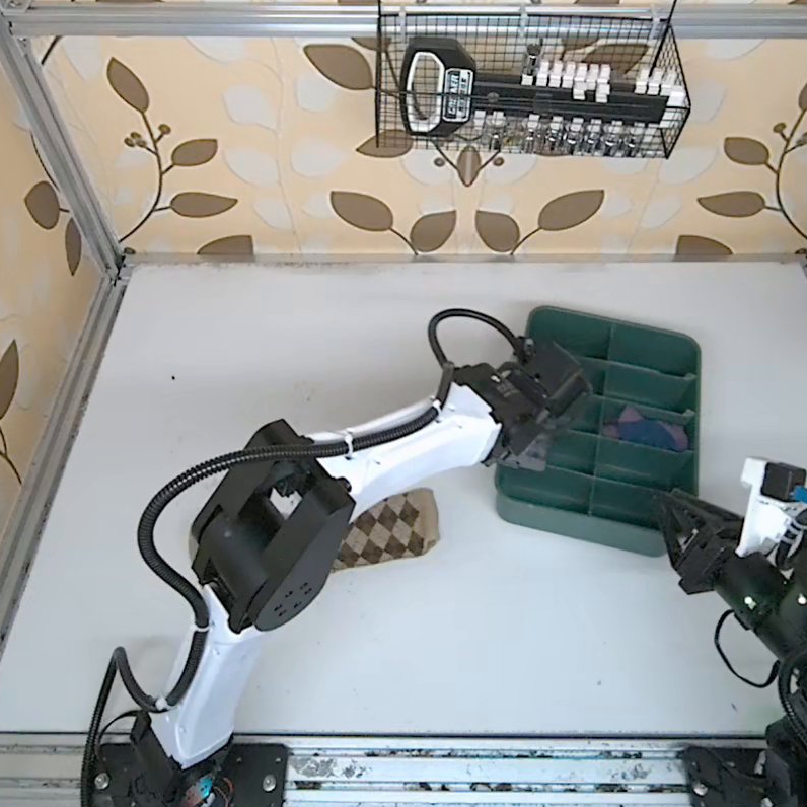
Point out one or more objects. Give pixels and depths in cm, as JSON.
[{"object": "black white tool in basket", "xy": [549, 105], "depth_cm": 84.0}]
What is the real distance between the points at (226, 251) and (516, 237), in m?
0.487
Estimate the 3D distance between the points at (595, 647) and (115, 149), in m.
0.943
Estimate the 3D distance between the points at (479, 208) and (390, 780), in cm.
79.1
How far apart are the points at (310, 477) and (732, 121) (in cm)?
83.8
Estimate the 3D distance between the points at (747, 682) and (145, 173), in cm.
101.7
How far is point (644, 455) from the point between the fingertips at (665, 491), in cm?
14.1
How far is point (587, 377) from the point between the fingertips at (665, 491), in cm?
15.6
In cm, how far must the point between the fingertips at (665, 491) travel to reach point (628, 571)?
16.4
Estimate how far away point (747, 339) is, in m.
1.133
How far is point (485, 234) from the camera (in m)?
1.233
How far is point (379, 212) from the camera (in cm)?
119.2
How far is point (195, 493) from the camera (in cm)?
47.8
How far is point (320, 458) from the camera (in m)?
0.538
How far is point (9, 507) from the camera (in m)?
0.996
